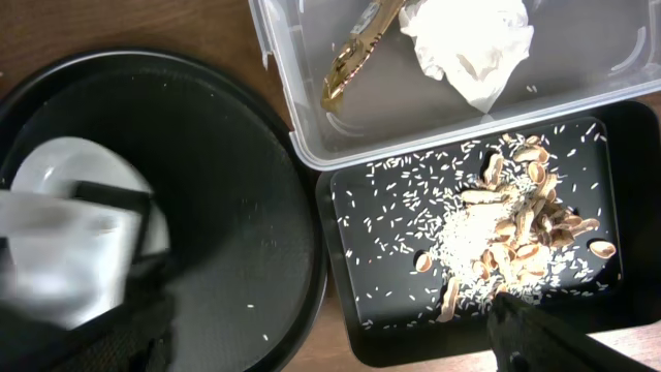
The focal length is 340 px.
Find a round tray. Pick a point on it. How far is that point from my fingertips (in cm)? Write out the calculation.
Where the fingertips would meet: at (326, 308), depth ≈ 9.5 cm
Round tray: at (138, 99), depth ≈ 31.9 cm
Ahead = object depth − fingertip depth = 31.9 − 9.5 = 22.4 cm
Right of the fingertips ≈ -18.1 cm
Down from the fingertips ≈ -11.7 cm
Total distance = √(ahead² + right² + down²) = √(22.4² + (-18.1)² + (-11.7)²) = 31.1 cm
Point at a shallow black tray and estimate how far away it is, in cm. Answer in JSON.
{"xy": [623, 308], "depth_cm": 30.2}
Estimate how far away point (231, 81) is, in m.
0.30
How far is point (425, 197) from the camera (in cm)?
31.3
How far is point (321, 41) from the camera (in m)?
0.30
